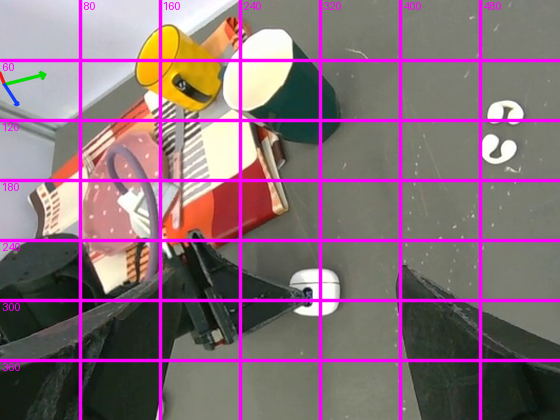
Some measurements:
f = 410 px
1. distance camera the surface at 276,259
Its depth is about 0.457 m.
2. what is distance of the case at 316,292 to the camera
0.390 m, roughly.
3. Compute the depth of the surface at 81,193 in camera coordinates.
The camera is 0.746 m from the surface at 81,193.
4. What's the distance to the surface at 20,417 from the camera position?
Estimated at 0.062 m.
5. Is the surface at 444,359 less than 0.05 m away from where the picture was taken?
No.
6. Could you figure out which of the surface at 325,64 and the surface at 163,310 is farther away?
I think the surface at 325,64.
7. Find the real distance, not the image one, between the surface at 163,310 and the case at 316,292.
It comes to 0.274 m.
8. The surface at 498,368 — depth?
Depth: 0.074 m.
